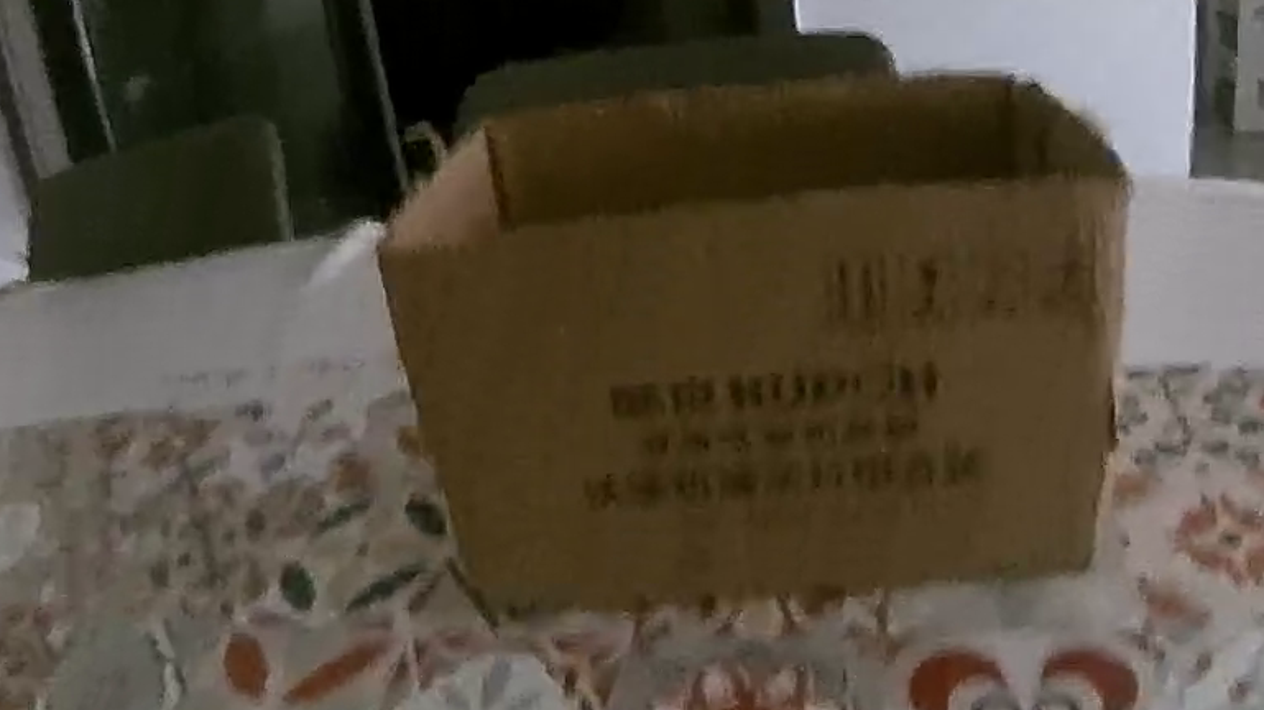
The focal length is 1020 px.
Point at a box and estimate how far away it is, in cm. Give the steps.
Location: (765, 360)
Edge pixels: (405, 375), (1124, 293)
Size in the image = sqrt((1124 - 405)^2 + (375 - 293)^2) = 724 px
Real size ≈ 22.7 cm
Depth = focal length * real size / size in the image = 1020 * 22.7 / 724 = 32.0 cm
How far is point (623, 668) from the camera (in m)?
0.348
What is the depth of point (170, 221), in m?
0.830
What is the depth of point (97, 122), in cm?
158.4
